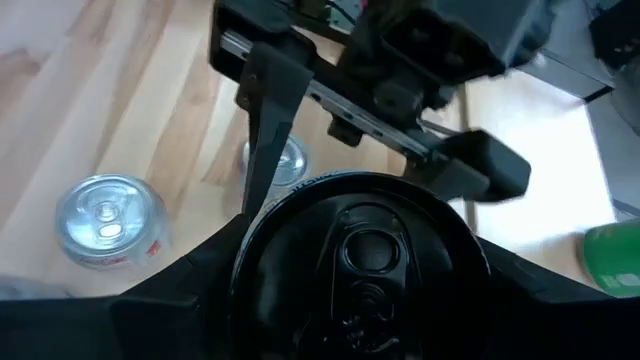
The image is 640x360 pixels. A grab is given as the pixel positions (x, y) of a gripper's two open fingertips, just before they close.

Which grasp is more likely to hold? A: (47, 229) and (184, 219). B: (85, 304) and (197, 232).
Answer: A

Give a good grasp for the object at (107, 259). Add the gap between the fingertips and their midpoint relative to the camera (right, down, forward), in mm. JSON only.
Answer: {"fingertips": [[55, 267], [173, 194]], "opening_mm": 85, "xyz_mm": [-141, 37, 230]}

